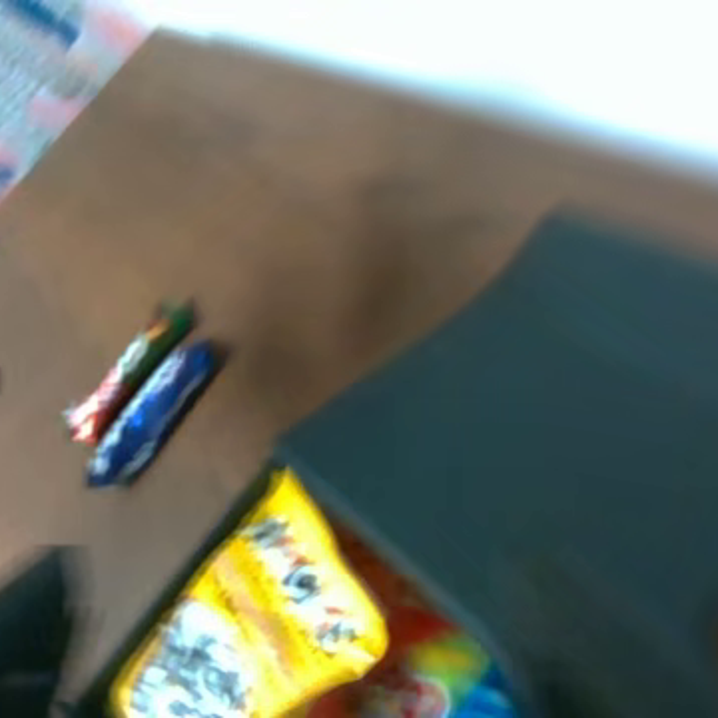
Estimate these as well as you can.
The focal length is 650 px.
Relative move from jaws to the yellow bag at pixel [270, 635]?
Left: 0.7 cm; down: 17.4 cm; forward: 15.0 cm.
